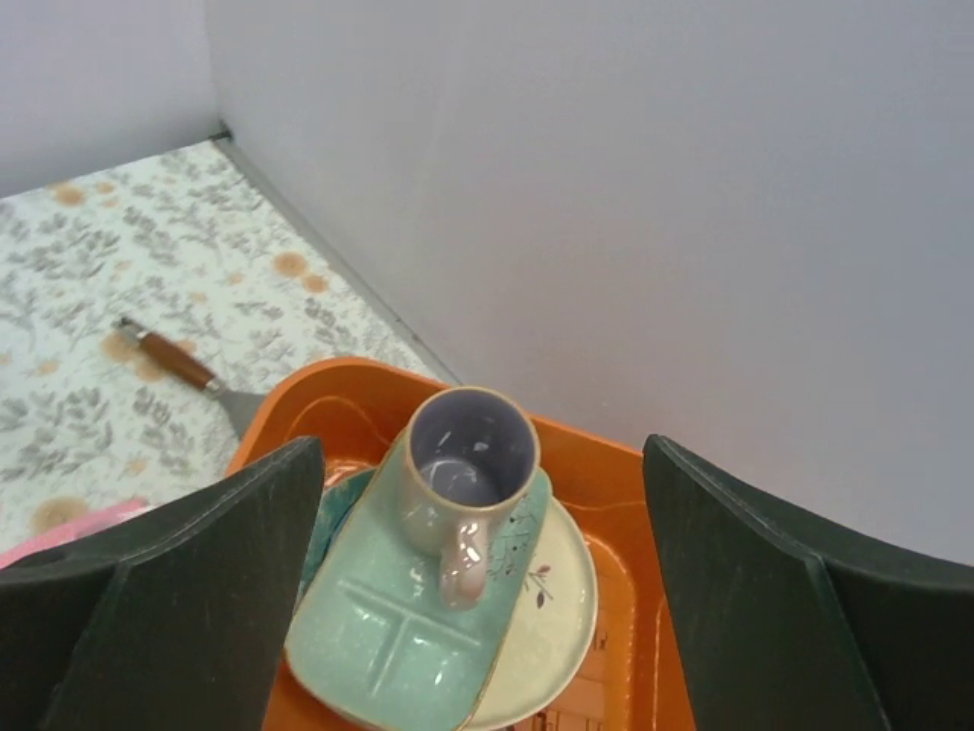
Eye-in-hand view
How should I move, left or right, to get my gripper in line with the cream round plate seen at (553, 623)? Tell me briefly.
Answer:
Right.
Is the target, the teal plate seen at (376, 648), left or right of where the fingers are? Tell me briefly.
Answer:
Confirmed: left.
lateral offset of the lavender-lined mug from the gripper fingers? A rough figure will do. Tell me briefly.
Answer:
1 cm to the left.
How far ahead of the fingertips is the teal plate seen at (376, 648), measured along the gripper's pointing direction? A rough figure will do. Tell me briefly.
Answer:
4 cm or so.
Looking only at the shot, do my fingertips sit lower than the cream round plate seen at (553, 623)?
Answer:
No.
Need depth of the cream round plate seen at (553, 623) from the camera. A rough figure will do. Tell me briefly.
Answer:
46 cm or so.
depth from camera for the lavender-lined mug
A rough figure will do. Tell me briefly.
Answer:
About 40 cm from the camera.
